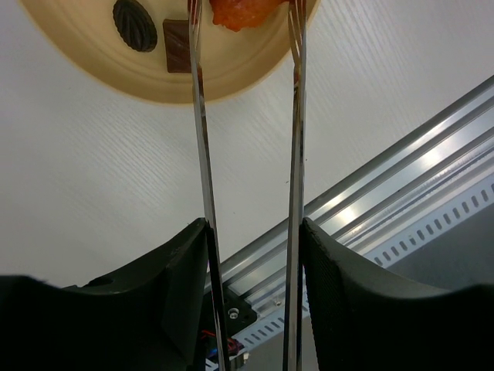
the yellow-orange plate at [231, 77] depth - 228 mm
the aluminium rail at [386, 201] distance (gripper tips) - 217 mm
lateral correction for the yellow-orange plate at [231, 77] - 17 mm to the left
